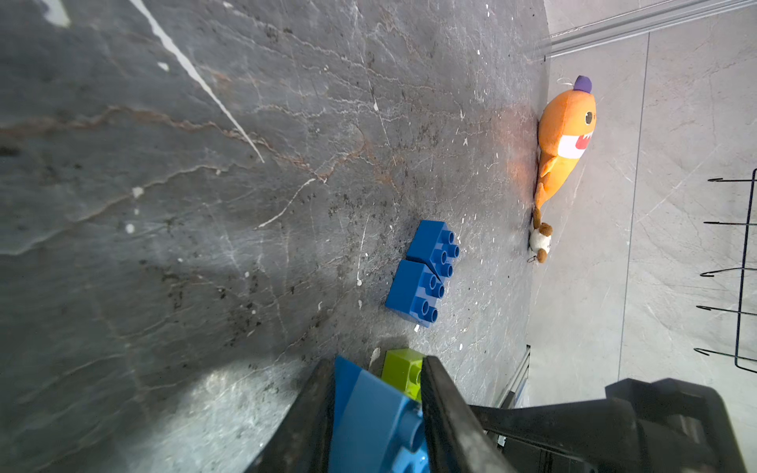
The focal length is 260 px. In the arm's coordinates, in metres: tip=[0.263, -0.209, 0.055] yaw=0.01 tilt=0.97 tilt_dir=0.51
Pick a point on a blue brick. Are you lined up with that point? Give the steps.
Blue brick: at (416, 289)
Where the gripper would land if lowered straight down: (303, 340)
Error right in the picture ≈ 0.068 m
Error up in the picture ≈ 0.010 m
Picture right, in the arm's axes = (cos(yaw), sin(yaw)) = (cos(0.01), sin(0.01)) = (1.000, 0.010)
Picture up, in the arm's axes = (-sin(yaw), cos(yaw)) = (-0.010, 1.000)
Move = error right * picture right + error up * picture up = 0.068 * (1.000, 0.010) + 0.010 * (-0.010, 1.000) = (0.068, 0.011) m
Target = tip + move = (0.263, -0.209) + (0.068, 0.011) = (0.331, -0.198) m
Distance to move = sqrt(0.068^2 + 0.011^2) = 0.069 m
Lined up (within 0.02 m)? 0.069 >= 0.02, so no
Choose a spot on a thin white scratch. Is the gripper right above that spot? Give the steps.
Thin white scratch: at (169, 45)
Where the gripper would land if lowered straight down: (303, 340)
Error right in the picture ≈ -0.047 m
Error up in the picture ≈ 0.101 m
Picture right, in the arm's axes = (cos(yaw), sin(yaw)) = (cos(0.01), sin(0.01)) = (1.000, 0.010)
Picture up, in the arm's axes = (-sin(yaw), cos(yaw)) = (-0.010, 1.000)
Move = error right * picture right + error up * picture up = -0.047 * (1.000, 0.010) + 0.101 * (-0.010, 1.000) = (-0.048, 0.101) m
Target = tip + move = (0.263, -0.209) + (-0.048, 0.101) = (0.215, -0.108) m
Distance to move = sqrt((-0.048)^2 + 0.101^2) = 0.112 m
Lined up (within 0.02 m)? 0.112 >= 0.02, so no
